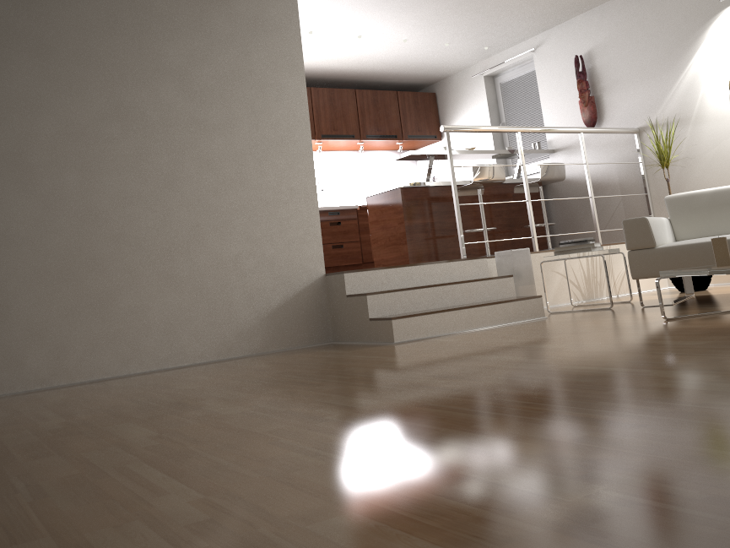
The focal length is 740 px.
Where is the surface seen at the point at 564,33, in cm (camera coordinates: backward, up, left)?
(-747, 250, -210)

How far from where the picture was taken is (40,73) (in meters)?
4.16

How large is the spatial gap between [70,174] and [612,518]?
3.81 meters

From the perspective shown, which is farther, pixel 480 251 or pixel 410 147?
pixel 410 147

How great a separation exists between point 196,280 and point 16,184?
1.16m

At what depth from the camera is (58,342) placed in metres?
4.17

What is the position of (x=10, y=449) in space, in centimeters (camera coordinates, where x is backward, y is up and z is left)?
(-235, -52, 107)

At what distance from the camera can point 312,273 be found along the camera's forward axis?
499 cm

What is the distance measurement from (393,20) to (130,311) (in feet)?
12.9

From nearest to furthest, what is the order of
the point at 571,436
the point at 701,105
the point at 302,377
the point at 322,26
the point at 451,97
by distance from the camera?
the point at 571,436 → the point at 302,377 → the point at 701,105 → the point at 322,26 → the point at 451,97

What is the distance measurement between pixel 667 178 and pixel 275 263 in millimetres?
3373

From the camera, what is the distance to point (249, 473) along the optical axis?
5.53ft

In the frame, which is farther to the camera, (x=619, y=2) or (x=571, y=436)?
(x=619, y=2)

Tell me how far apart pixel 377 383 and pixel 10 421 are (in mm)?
1427

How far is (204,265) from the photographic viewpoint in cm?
461

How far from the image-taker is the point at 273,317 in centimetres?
483

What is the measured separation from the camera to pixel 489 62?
850 centimetres

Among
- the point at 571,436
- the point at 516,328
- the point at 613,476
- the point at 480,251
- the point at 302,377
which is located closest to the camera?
the point at 613,476

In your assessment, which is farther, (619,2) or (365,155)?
(365,155)

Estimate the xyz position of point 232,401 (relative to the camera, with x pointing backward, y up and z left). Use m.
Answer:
(-2.82, -0.46, 0.48)

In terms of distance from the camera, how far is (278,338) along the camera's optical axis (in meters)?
4.84

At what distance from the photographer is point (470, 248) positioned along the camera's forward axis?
7.34 m

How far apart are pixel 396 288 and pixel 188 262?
1.38 meters
